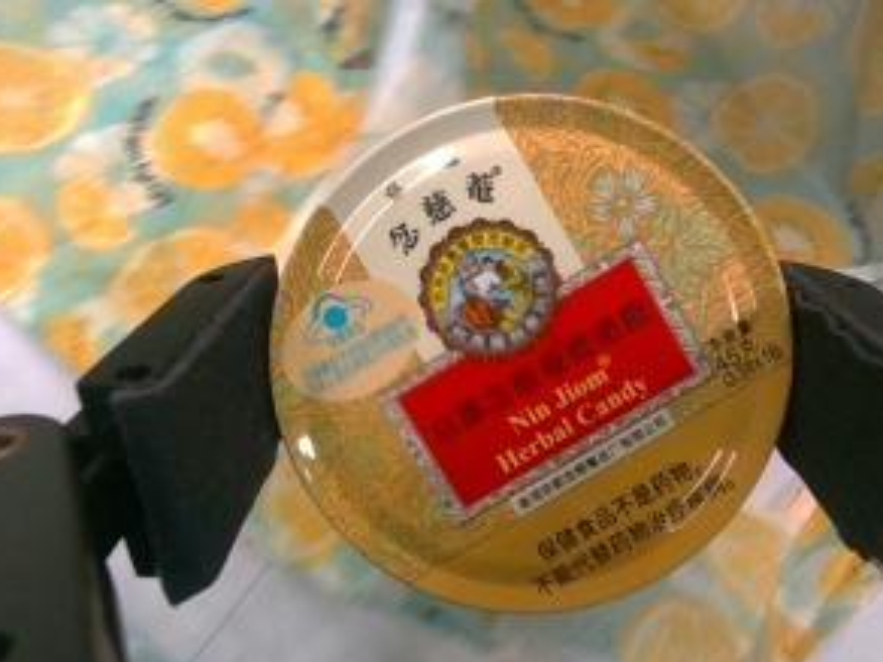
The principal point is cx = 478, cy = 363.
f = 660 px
1. What is the camera-relative position of the red label, in inches, with the axes x right, y down, z forward?
(0.1, 0.2, 3.1)
